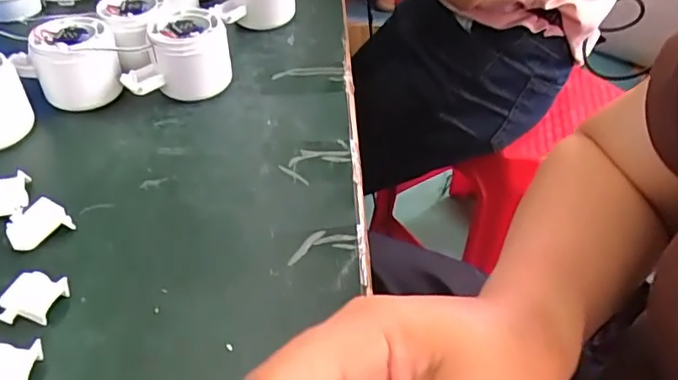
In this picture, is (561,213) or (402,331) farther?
(561,213)

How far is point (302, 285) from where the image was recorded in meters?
0.31

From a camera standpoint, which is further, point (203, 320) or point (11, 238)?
point (11, 238)

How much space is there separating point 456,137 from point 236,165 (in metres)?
0.52

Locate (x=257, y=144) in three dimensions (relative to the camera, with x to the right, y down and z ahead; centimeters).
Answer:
(-5.7, -3.2, 39.4)

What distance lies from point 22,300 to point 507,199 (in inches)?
28.25

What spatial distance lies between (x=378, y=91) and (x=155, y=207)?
546mm

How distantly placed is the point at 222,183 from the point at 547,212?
0.635ft

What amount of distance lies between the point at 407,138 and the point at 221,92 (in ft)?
1.46

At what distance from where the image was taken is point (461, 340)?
186 millimetres

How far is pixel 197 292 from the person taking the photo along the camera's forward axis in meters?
0.30

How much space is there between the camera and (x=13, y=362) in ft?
0.87

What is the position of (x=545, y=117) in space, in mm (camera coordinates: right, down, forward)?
(325, -115, 913)

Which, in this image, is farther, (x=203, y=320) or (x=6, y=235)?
(x=6, y=235)

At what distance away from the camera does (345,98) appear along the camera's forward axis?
1.431 feet

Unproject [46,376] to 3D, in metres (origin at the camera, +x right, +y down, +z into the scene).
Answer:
(-0.140, 0.089, 0.268)

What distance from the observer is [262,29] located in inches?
20.43

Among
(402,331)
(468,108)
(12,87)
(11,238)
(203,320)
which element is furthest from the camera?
(468,108)

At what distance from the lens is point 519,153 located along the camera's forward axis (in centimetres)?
86.0

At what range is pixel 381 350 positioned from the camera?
0.586ft

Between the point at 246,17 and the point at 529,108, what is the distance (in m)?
0.49

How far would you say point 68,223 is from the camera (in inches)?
13.21

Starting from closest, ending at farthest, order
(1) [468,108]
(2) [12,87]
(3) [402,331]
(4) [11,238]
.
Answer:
(3) [402,331]
(4) [11,238]
(2) [12,87]
(1) [468,108]
